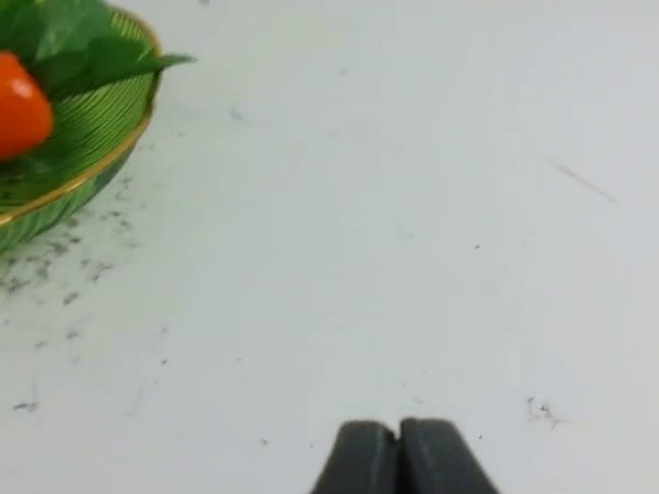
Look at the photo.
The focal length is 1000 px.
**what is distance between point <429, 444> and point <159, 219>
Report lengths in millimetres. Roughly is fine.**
Around 308 millimetres.

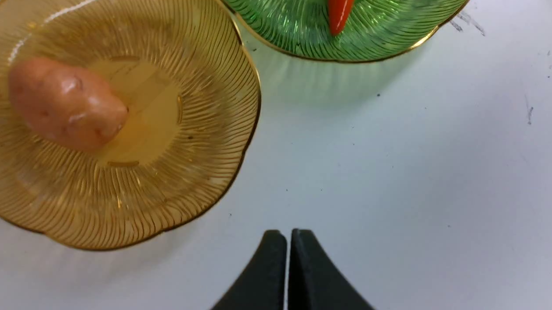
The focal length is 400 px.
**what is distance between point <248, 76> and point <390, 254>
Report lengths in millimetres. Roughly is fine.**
Around 193 millimetres.

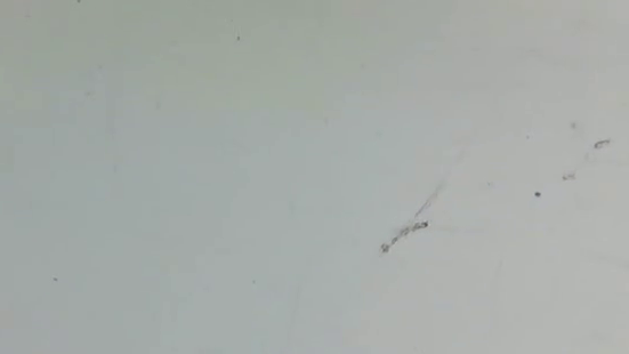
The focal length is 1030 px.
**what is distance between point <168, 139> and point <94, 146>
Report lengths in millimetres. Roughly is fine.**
Around 34 millimetres.

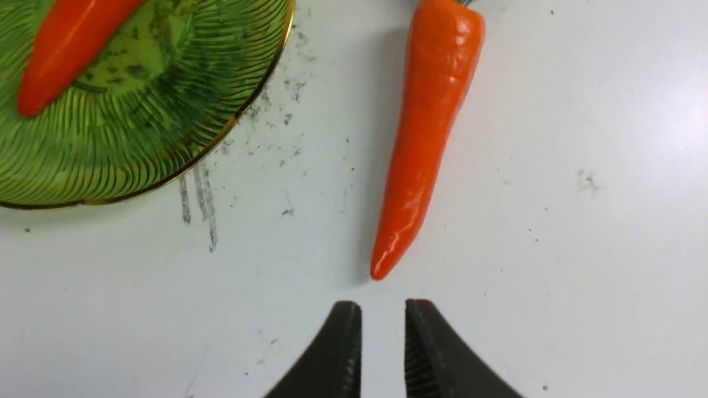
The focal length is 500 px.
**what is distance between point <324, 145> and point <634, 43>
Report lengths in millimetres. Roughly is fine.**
Around 176 millimetres.

